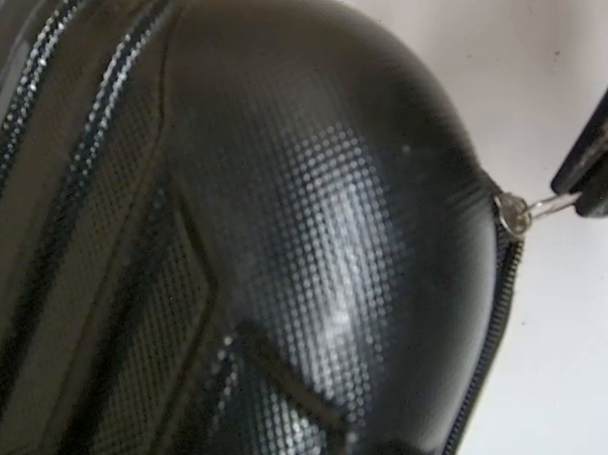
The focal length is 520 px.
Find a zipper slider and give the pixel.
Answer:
[508, 222]

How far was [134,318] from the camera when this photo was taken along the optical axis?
81mm

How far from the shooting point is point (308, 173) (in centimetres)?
8.3

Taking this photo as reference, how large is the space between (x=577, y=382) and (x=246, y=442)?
22.6 cm

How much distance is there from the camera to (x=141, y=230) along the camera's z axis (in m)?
0.08

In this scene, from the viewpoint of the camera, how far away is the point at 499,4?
287 millimetres

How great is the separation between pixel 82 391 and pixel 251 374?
0.03 metres

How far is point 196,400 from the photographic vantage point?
0.08 meters

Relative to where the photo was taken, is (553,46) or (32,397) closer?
(32,397)

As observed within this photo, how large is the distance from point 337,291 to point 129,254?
3.4cm

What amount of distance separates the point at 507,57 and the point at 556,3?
0.101 ft

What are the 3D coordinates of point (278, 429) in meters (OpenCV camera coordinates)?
(-0.005, 0.028, 0.078)

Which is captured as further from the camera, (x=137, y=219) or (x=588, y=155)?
(x=588, y=155)

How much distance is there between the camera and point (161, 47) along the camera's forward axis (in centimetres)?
8.9

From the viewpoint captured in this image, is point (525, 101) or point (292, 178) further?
point (525, 101)

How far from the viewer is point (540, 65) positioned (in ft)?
0.92

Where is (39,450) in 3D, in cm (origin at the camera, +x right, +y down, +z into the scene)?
(-4.4, 3.5, 8.1)

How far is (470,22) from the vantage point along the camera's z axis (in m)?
0.29
